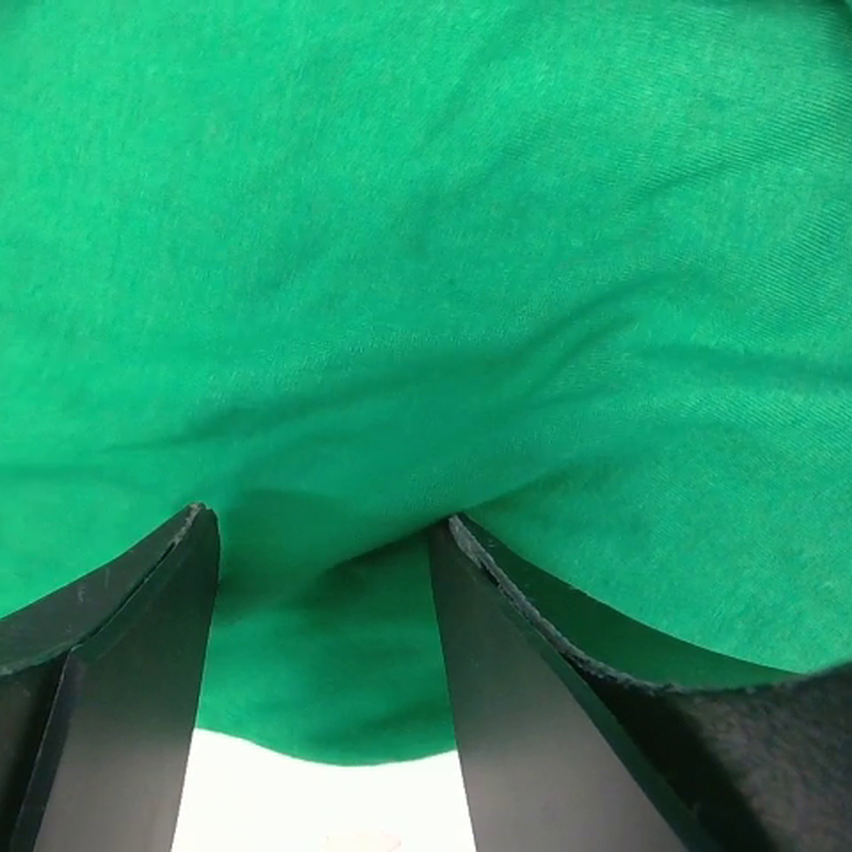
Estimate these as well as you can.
Input: how far is the green cloth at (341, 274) in front of gripper along the direction its pointing
Give it in mm. Number only.
Output: 28
Input: Is the gripper's aim off the green cloth by no more than 20 mm? (Y/N)
Output: N
